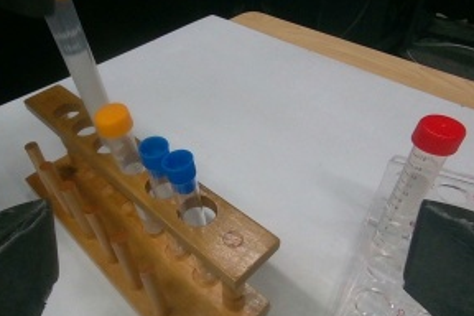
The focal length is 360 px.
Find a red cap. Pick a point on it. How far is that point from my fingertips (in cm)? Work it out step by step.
Where the fingertips would meet: at (221, 213), depth ≈ 11.2 cm
Red cap: at (440, 130), depth ≈ 17.2 cm
Forward = object depth − fingertip depth = 17.2 − 11.2 = 6.0 cm
Right of the fingertips ≈ 11.1 cm
Down from the fingertips ≈ -3.6 cm
Total distance = √(forward² + right² + down²) = √(6.0² + 11.1² + (-3.6)²) = 13.1 cm
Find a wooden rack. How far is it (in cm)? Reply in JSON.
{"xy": [199, 313], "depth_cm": 23.4}
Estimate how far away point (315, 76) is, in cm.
45.0
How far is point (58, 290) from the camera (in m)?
0.272
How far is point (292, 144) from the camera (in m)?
0.366
